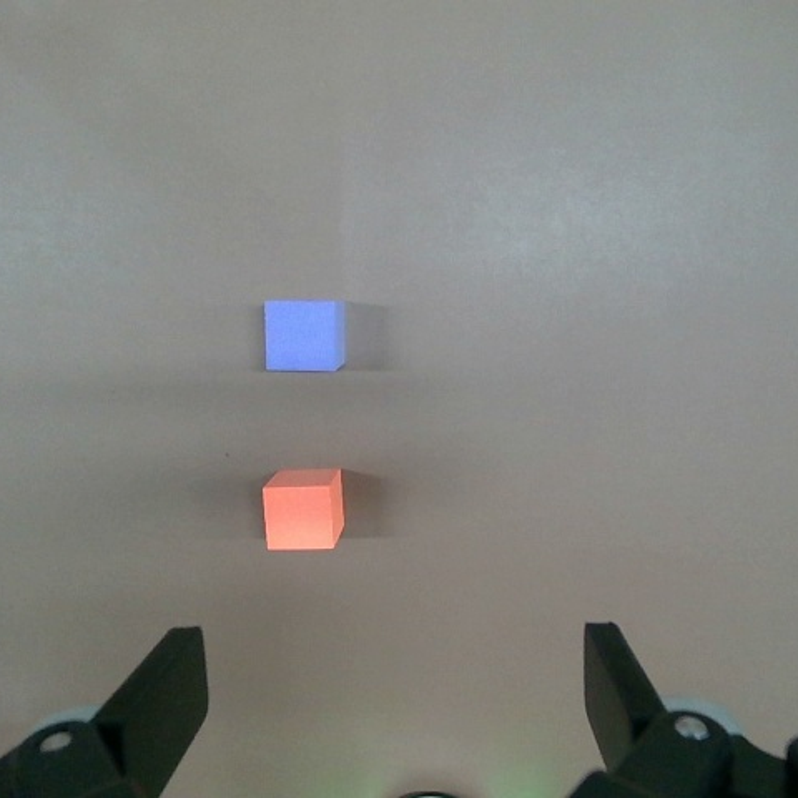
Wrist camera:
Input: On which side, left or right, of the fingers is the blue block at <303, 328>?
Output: The blue block at <303, 328>? left.
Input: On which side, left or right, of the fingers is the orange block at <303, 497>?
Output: The orange block at <303, 497>? left.
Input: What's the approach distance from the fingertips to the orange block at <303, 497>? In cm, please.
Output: Roughly 41.4 cm ahead of the tips.
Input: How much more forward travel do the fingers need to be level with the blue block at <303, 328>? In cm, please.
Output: The blue block at <303, 328>: 39.8 cm.
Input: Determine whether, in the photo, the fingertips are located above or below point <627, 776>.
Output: In the photo, the fingertips are above point <627, 776>.
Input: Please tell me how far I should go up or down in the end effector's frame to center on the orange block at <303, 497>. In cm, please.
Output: Move 7.6 cm down.
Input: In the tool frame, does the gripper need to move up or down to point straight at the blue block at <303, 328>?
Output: You'd move up.
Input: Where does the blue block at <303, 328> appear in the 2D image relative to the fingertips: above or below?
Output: In the 2D image, the blue block at <303, 328> is above the fingertips.
